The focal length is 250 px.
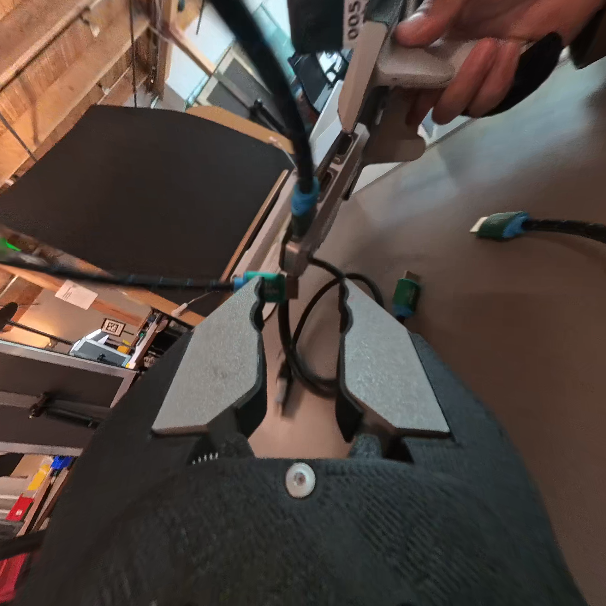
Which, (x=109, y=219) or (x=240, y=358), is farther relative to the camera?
(x=109, y=219)

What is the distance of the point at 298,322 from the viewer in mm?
346

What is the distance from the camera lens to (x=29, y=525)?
1675mm

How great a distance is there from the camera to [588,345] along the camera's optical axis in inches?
4.90

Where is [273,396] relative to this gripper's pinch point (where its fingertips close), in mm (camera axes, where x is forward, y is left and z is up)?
(151, 35, -127)

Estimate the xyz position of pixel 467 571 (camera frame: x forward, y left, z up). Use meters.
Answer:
(0.040, -0.026, -0.042)

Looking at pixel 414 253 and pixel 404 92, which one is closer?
pixel 404 92

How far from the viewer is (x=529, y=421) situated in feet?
0.416

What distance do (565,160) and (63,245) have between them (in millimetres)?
543

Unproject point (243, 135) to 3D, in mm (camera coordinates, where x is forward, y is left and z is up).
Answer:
(408, 96, 268)

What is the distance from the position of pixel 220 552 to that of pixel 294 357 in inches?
9.17

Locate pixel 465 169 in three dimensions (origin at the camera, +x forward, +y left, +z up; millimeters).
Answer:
(250, -160, 131)

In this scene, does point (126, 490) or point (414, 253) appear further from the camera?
point (414, 253)

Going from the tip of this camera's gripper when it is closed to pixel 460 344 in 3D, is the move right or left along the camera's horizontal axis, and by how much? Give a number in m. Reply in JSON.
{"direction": "right", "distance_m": 0.106}

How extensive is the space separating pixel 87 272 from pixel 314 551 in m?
0.141

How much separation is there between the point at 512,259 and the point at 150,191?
444mm

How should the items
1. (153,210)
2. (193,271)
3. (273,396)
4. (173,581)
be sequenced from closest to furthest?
(173,581)
(273,396)
(193,271)
(153,210)

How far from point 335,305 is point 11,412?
788mm

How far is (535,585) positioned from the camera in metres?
0.039

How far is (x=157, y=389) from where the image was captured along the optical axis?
0.237 ft

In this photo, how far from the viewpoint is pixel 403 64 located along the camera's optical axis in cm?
15.0

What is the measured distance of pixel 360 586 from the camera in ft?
0.126

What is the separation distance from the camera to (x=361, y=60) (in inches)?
5.63

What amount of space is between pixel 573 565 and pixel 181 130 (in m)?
0.578

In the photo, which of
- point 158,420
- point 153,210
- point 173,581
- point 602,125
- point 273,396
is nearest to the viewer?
point 173,581

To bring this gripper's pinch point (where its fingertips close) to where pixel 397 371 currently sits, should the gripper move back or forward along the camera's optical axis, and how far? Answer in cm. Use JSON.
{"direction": "back", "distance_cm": 7.4}

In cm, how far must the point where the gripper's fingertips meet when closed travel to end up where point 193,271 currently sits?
24.1
